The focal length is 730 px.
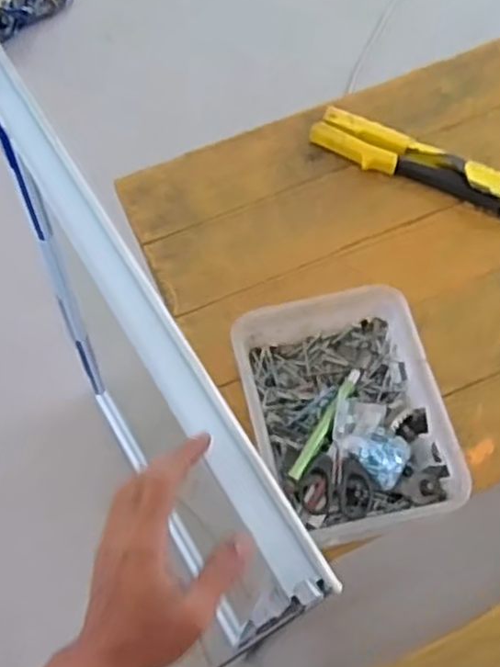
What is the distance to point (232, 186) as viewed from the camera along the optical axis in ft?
2.75

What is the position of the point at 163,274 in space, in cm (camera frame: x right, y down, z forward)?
(-9.6, -6.4, 78.9)

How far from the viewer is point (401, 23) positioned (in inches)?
78.63

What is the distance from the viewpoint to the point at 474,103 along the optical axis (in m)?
0.88

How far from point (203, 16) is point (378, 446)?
1.68 meters

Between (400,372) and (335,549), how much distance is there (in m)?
0.18

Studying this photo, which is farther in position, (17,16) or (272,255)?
(17,16)

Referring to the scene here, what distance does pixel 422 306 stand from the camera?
0.77m

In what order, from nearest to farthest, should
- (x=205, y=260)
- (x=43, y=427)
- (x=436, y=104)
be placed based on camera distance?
1. (x=205, y=260)
2. (x=436, y=104)
3. (x=43, y=427)

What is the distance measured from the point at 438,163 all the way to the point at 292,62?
4.219ft

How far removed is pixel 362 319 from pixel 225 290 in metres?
0.15

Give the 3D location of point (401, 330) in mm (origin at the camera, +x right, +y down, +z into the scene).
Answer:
(142, -2, 705)

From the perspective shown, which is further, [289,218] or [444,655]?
[289,218]

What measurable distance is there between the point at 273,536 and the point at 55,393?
6.576ft

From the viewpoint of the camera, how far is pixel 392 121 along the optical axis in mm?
882

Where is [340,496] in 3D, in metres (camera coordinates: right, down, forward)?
(0.078, 0.143, 0.636)

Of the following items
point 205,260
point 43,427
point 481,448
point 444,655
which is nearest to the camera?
point 444,655

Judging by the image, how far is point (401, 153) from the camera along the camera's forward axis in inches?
32.67

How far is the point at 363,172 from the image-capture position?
838mm

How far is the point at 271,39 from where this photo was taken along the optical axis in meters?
2.00

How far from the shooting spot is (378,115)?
35.01 inches

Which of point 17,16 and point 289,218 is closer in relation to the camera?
point 289,218

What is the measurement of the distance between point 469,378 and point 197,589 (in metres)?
0.39
